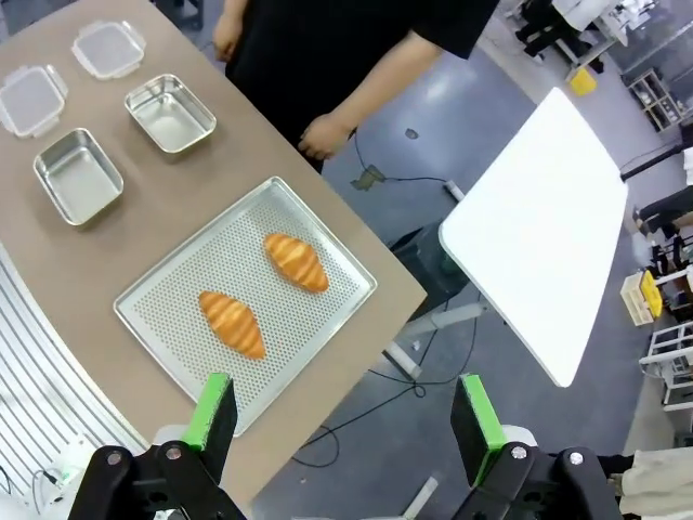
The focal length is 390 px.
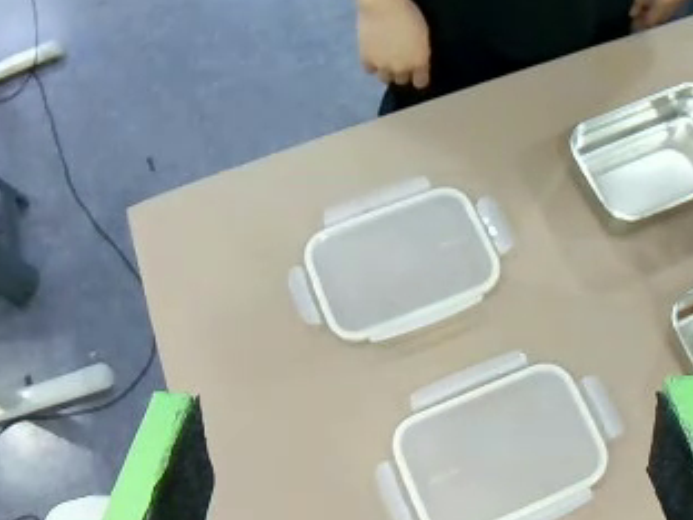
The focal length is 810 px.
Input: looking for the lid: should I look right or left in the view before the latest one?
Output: left
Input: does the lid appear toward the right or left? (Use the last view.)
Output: right
